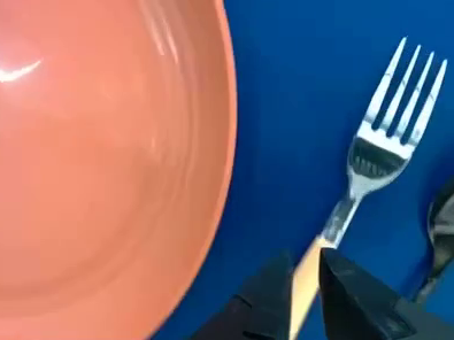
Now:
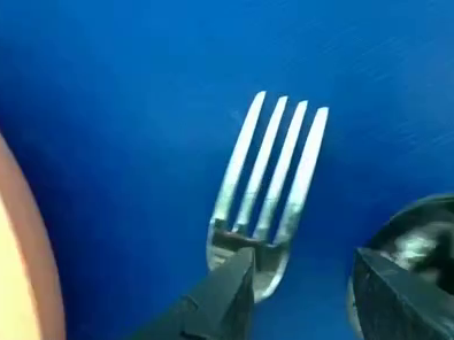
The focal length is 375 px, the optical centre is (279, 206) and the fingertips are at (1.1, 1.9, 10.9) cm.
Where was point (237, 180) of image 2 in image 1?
[381, 105]
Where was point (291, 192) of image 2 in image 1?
[417, 120]
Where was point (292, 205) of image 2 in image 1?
[417, 129]
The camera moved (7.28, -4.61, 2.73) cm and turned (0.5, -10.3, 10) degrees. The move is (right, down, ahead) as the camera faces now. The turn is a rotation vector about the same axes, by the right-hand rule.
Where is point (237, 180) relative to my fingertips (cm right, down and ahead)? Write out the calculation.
Match in image 1: (381, 105)
Lens distortion: small
Corrected for the turn = (381, 105) rotated by (-0.5, 10.3, -10) degrees = (437, 79)
Disparity in x = 437 − 237 = 200 px
Pixels from centre = 437 − 279 = 158 px
Depth = (focal length × move right − pixels from centre × move ahead) ÷ disparity = (375 × 7.28 − 158 × 2.73) ÷ 200 = (2730 − 431.34) ÷ 200 = 2298.66 ÷ 200 = 11.5 cm
Right of the camera = (x − centre x) × depth ÷ focal length = (237 − 279) × 11.5 ÷ 375 = -1.3 cm
Down from the camera = (y − centre y) × depth ÷ focal length = (180 − 206) × 11.5 ÷ 375 = -0.8 cm
From the fingertips = (right, down, depth) − fingertips = (-1.3, -0.8, 11.5) − (1.1, 1.9, 10.9) = (-2.4, -2.7, 0.6) cm
Between the fingers? no
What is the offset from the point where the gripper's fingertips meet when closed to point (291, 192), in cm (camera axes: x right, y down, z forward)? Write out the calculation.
Match in image 1: (417, 120)
Lens distortion: small
Corrected for the turn = (417, 120) rotated by (-0.5, 10.3, -10) degrees = (480, 86)
Disparity in x = 480 − 291 = 189 px
Pixels from centre = 480 − 279 = 201 px
Depth = (focal length × move right − pixels from centre × move ahead) ÷ disparity = (375 × 7.28 − 201 × 2.73) ÷ 189 = (2730 − 548.73) ÷ 189 = 2181.27 ÷ 189 = 11.5 cm
Right of the camera = (x − centre x) × depth ÷ focal length = (291 − 279) × 11.5 ÷ 375 = 0.4 cm
Down from the camera = (y − centre y) × depth ÷ focal length = (192 − 206) × 11.5 ÷ 375 = -0.4 cm
From the fingertips = (right, down, depth) − fingertips = (0.4, -0.4, 11.5) − (1.1, 1.9, 10.9) = (-0.7, -2.3, 0.6) cm
Between the fingers? no
